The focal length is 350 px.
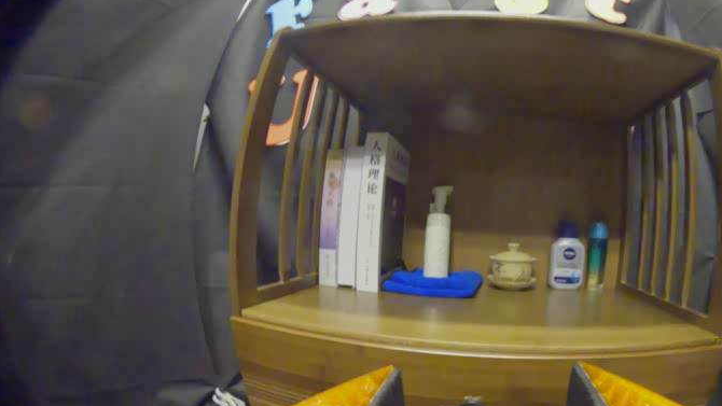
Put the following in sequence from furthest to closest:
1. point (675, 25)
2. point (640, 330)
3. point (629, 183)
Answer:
point (675, 25) → point (629, 183) → point (640, 330)

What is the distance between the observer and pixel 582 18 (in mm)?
1007

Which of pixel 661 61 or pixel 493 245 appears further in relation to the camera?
pixel 493 245

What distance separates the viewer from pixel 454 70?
1.565 ft

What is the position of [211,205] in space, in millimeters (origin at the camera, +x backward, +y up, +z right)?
(-1112, 5, -527)

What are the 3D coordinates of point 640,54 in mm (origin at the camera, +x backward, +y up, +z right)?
(-288, 232, 315)

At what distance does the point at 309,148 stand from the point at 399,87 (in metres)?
0.193

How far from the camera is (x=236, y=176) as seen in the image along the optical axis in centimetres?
39.4

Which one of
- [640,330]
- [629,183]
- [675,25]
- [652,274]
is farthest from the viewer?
[675,25]

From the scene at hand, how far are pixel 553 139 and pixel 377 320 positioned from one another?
0.518m

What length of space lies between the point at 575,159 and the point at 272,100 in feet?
1.829

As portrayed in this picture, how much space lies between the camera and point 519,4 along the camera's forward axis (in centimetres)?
108.6

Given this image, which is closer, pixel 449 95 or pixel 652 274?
pixel 652 274

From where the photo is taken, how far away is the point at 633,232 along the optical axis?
1.555 feet

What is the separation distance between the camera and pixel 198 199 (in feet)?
3.676

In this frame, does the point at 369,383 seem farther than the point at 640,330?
No

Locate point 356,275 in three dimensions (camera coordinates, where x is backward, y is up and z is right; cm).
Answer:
(-53.2, -12.6, -1.1)

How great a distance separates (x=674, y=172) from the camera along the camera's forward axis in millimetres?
328

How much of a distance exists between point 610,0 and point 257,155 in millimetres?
1566

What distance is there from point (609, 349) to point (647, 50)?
0.405 metres

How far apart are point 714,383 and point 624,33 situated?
1.560ft

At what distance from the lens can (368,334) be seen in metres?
0.320

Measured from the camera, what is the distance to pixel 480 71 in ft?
1.528
